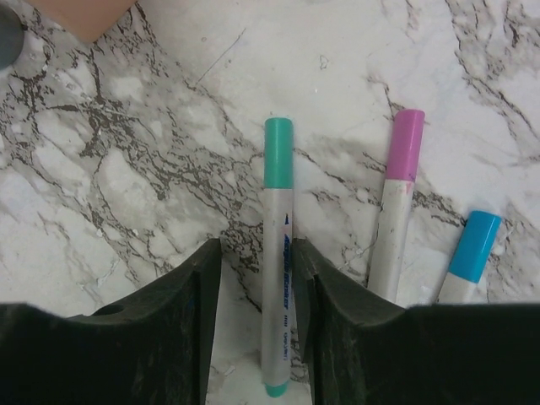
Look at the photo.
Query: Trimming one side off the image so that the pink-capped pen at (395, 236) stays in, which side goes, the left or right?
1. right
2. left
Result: 2.
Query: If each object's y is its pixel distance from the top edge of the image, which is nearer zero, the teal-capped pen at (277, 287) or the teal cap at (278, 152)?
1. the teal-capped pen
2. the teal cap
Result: 2.
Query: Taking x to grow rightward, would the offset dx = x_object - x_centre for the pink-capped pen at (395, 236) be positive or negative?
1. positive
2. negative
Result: 1.
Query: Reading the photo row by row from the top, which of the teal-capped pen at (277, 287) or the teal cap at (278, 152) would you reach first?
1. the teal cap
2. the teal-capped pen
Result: 1.
